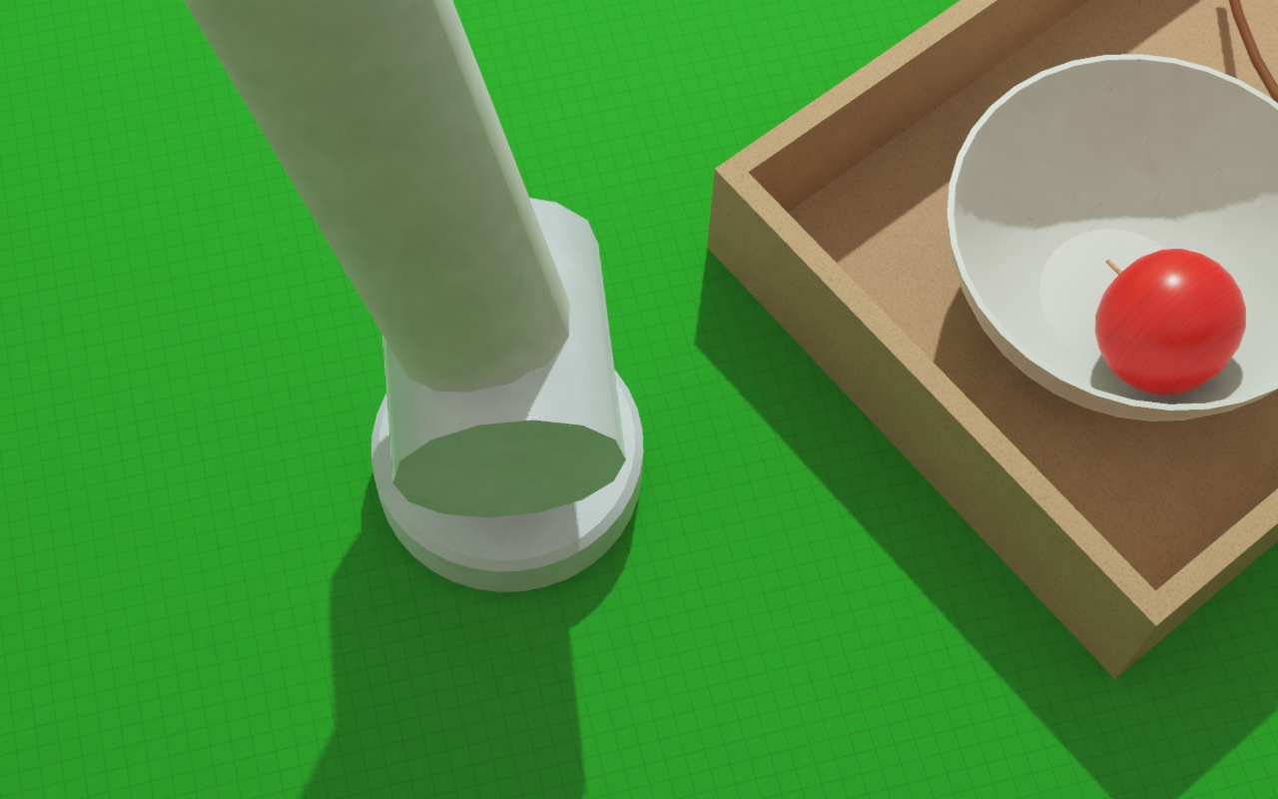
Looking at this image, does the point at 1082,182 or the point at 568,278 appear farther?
the point at 1082,182

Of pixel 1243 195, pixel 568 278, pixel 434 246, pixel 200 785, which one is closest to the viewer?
pixel 434 246

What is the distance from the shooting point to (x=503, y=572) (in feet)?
2.957

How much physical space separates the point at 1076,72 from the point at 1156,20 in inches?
5.19

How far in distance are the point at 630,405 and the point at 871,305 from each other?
12.5 centimetres

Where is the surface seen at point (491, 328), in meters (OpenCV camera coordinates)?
(-0.057, -0.027, 0.748)

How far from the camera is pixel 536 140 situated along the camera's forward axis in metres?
1.041

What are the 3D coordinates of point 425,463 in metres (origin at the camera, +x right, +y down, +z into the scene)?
(-0.089, 0.027, 0.808)

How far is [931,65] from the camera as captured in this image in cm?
100.0

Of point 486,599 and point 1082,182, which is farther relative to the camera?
point 1082,182

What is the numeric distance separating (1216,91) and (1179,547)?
23.2cm

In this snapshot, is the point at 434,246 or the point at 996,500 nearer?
the point at 434,246

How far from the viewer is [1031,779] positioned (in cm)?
89.3

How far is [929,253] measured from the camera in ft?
3.317

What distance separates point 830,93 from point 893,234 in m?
0.090

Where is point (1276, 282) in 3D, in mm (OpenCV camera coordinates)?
(321, -59, 977)

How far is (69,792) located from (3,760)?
3.5 centimetres

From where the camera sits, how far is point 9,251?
100.5cm

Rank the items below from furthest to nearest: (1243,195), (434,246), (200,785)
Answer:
(1243,195)
(200,785)
(434,246)

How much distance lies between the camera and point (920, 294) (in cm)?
100.0

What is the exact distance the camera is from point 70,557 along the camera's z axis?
93.2 cm

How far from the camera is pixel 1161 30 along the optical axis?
1.076 m

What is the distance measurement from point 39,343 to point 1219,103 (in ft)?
1.997
